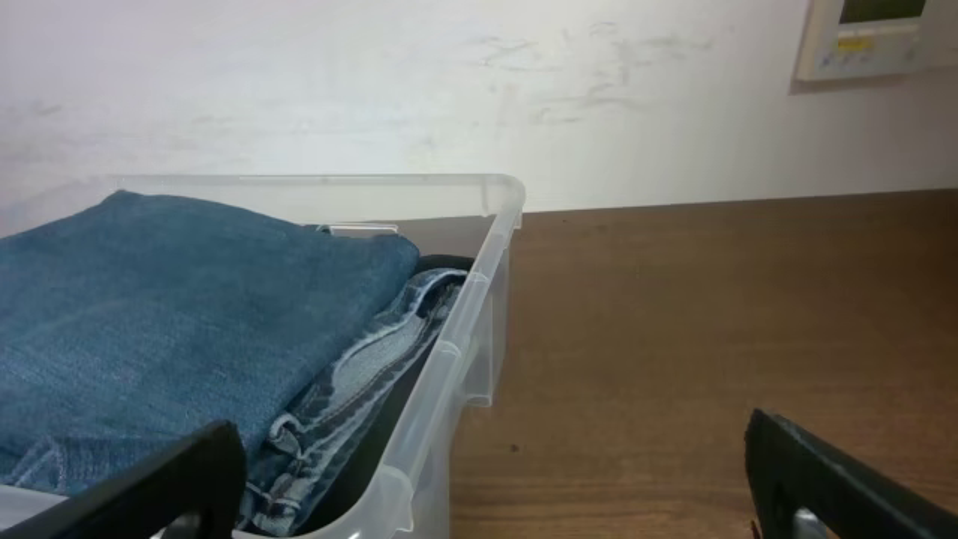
Query: Along the direction of approach, how far does the jeans at (321, 427) lie ahead of the tips?
Result: 86 millimeters.
Query: Sideways, where's the jeans at (321, 427) compared to the fingertips?
Result: Left 65 millimeters.
